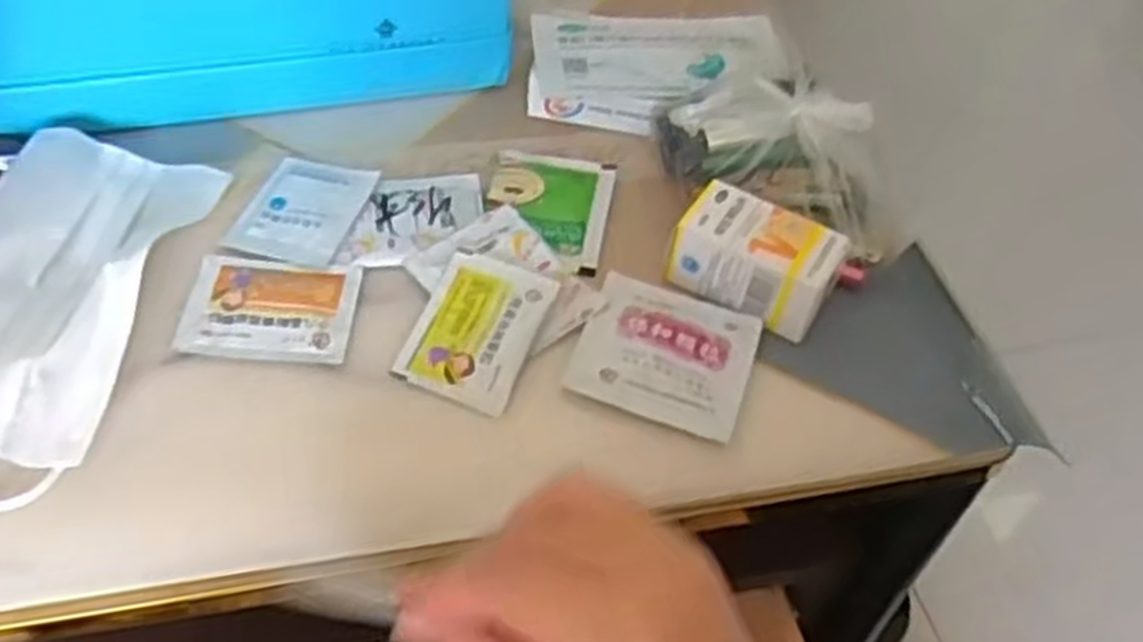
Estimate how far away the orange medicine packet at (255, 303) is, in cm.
43.0
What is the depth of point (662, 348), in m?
0.425
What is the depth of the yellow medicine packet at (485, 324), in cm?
42.5
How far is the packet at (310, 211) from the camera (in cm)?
47.4
